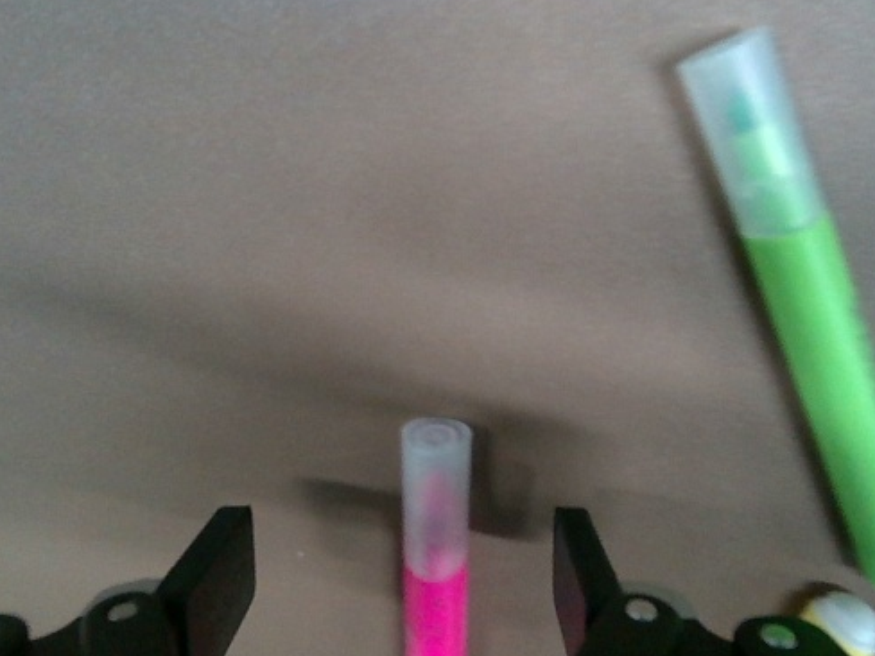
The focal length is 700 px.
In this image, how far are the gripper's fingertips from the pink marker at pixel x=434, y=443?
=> 1.3 inches in a straight line.
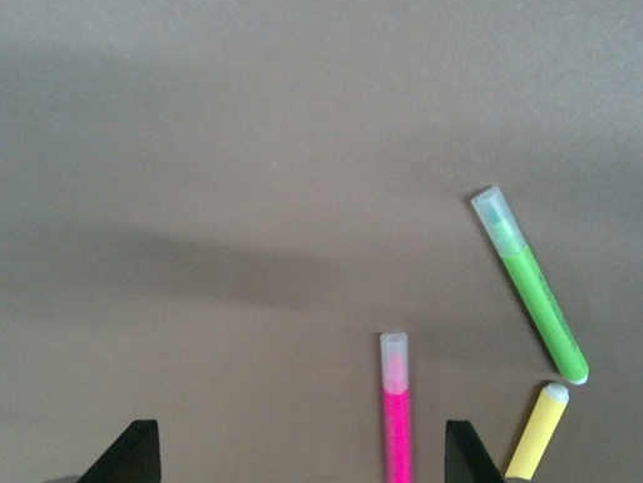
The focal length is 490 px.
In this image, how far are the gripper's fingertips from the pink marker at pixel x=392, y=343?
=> 5.2 inches in a straight line.
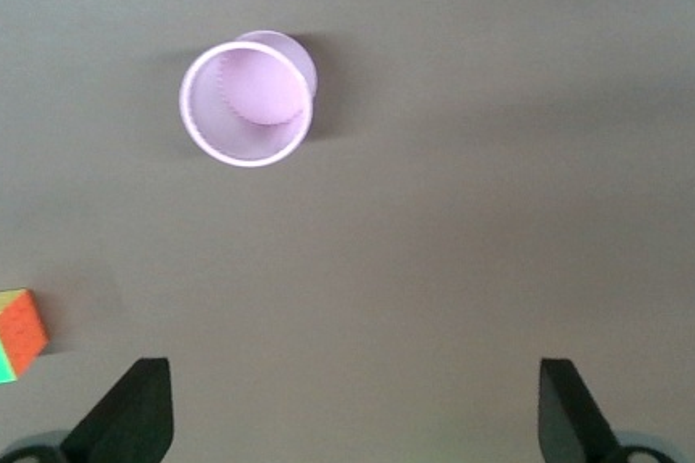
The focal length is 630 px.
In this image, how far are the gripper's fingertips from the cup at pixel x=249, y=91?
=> 15.6 inches in a straight line.
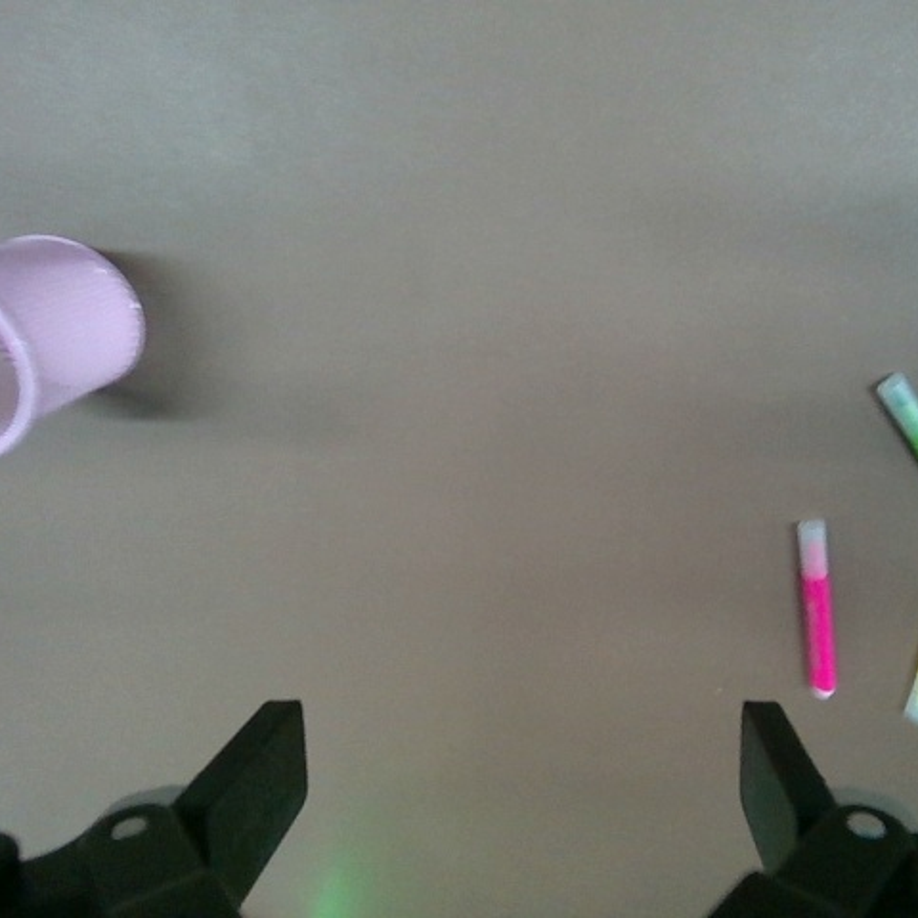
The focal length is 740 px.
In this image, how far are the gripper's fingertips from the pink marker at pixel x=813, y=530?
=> 12.9 inches in a straight line.
